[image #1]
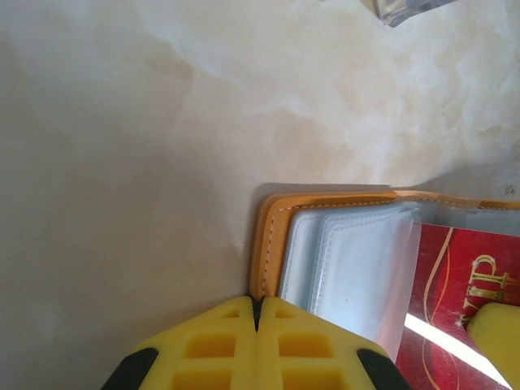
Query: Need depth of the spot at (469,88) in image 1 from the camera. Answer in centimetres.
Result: approximately 12.8 centimeters
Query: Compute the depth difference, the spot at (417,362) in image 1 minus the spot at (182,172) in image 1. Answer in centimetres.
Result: approximately 5.0 centimeters
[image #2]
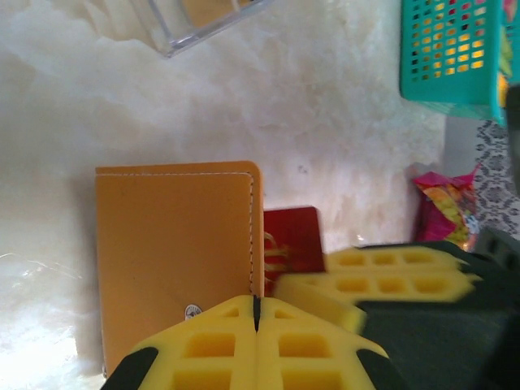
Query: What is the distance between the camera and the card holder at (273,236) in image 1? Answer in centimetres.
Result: approximately 8.7 centimeters
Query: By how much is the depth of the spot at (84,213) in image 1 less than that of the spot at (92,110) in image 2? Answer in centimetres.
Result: 8.0 centimeters
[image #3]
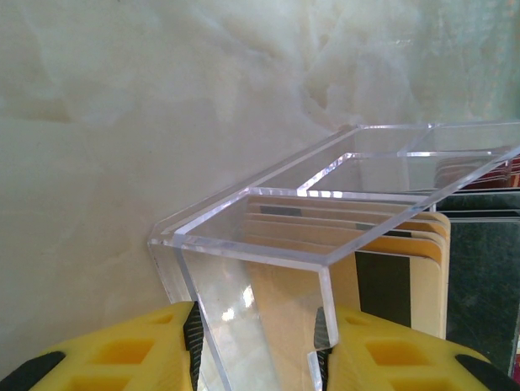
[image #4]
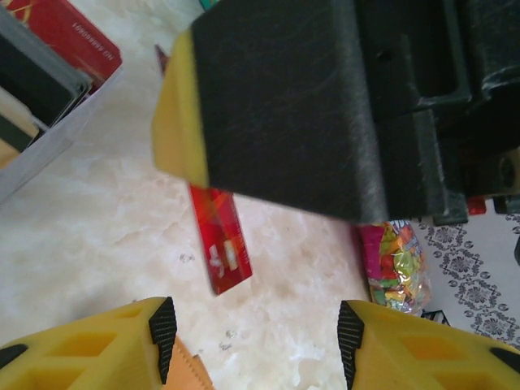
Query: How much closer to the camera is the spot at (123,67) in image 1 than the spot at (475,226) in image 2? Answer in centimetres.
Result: 38.7 centimeters
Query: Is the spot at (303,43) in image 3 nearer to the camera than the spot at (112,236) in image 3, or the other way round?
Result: the spot at (112,236) in image 3
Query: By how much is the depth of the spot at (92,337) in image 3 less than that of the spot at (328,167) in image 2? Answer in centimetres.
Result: 22.5 centimeters
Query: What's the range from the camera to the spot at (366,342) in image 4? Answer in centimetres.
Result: approximately 7.2 centimeters
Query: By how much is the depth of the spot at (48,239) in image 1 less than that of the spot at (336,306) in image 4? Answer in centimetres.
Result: 31.8 centimeters
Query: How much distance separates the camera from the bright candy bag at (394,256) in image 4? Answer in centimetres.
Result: approximately 40.7 centimeters
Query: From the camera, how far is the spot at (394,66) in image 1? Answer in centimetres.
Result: approximately 10.2 centimeters
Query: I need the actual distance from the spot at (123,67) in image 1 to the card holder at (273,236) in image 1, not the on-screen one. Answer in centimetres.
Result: approximately 5.3 centimeters
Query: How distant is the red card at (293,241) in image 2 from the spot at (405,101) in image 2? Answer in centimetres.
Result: approximately 39.0 centimeters
